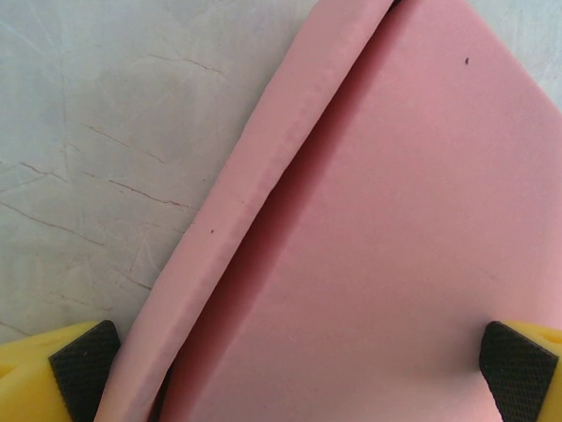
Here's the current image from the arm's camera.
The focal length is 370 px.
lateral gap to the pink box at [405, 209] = Right 22 mm
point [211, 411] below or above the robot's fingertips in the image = Below
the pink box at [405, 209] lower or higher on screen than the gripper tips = Higher
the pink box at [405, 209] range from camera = 78 mm
